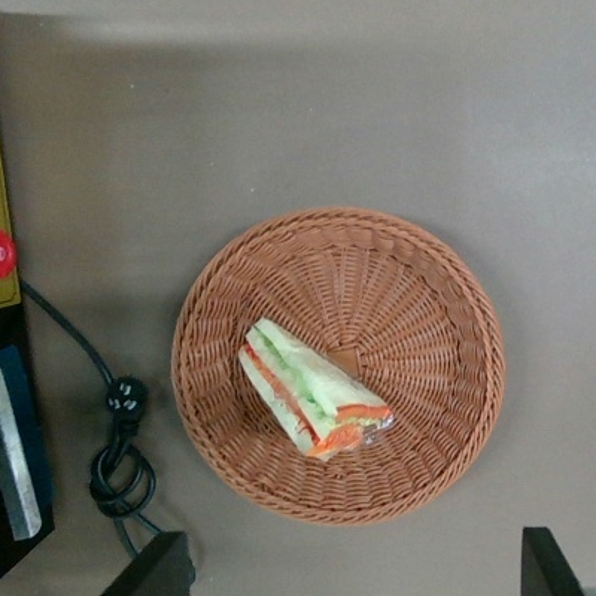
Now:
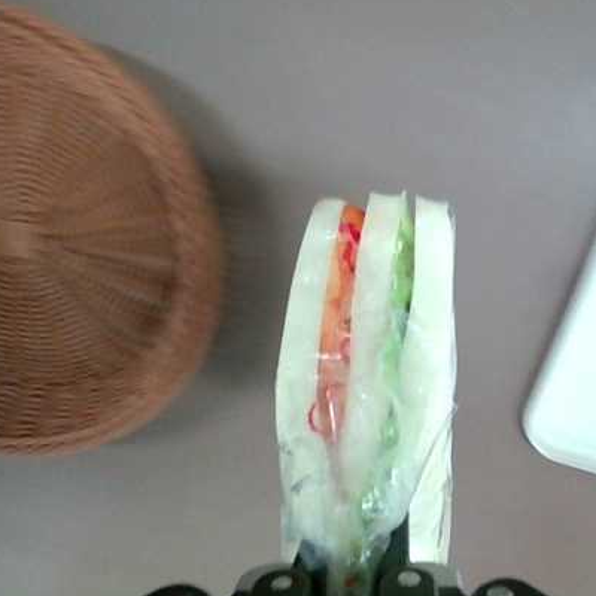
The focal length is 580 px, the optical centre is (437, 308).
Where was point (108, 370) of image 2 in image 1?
[419, 440]
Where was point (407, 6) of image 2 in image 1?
[567, 123]
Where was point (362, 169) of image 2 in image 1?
[564, 239]
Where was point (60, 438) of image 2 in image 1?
[414, 496]
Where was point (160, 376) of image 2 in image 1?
[474, 427]
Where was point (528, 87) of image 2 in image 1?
out of view
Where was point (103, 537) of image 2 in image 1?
[434, 577]
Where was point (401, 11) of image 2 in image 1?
[564, 127]
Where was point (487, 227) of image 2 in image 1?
out of view
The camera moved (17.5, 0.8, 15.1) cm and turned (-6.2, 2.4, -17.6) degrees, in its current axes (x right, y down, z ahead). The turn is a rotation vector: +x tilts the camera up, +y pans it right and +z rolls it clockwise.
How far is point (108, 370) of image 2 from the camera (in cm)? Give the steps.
In image 1: (419, 440)
Lens distortion: small
Corrected for the turn = (419, 440) rotated by (6.2, -2.4, 17.6) degrees = (366, 362)
Disparity in x = 366 - 108 = 258 px
Pixels from centre = 366 - 437 = -71 px
Depth = (focal length * move right - pixels from centre * move ahead) / disparity = (580 * 17.5 - (-71) * 15.1) / 258 = (10150 - (-1072.1)) / 258 = 11222.1 / 258 = 43.5 cm
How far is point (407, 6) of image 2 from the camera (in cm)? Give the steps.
In image 1: (567, 123)
Lens distortion: small
Corrected for the turn = (567, 123) rotated by (6.2, -2.4, 17.6) degrees = (607, 101)
Disparity in x = 607 - 407 = 200 px
Pixels from centre = 607 - 437 = 170 px
Depth = (focal length * move right - pixels from centre * move ahead) / disparity = (580 * 17.5 - 170 * 15.1) / 200 = (10150 - 2567) / 200 = 7583 / 200 = 37.9 cm
